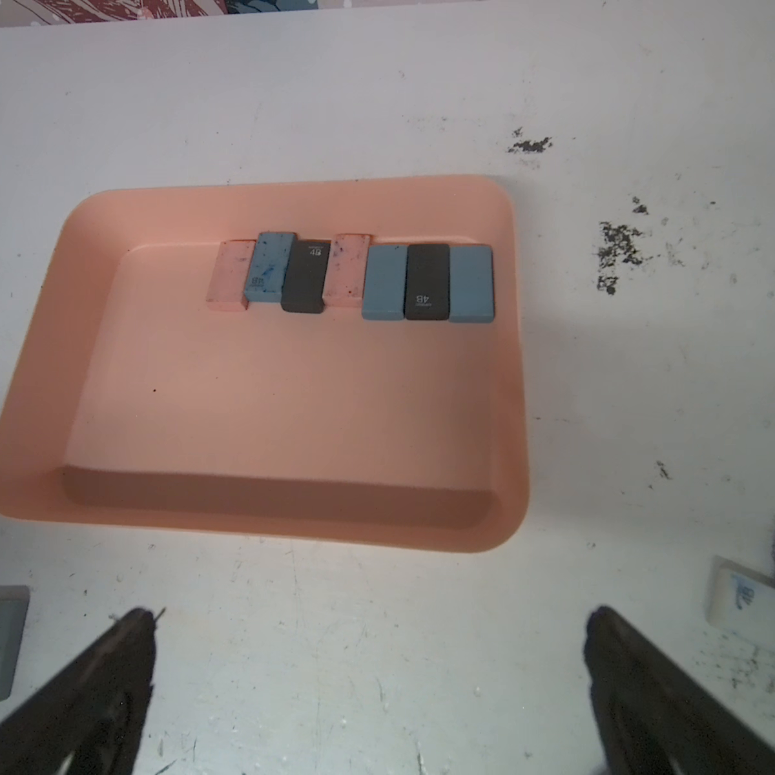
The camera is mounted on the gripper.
<question>Mirror this picture across its vertical midline: is the salmon-pink storage box at (268, 421) now right or left of centre?</question>
<answer>right</answer>
<question>Swinging the camera right or left would put the salmon-pink storage box at (268, 421) farther from the centre of view. Which is it?</question>
<answer>right</answer>
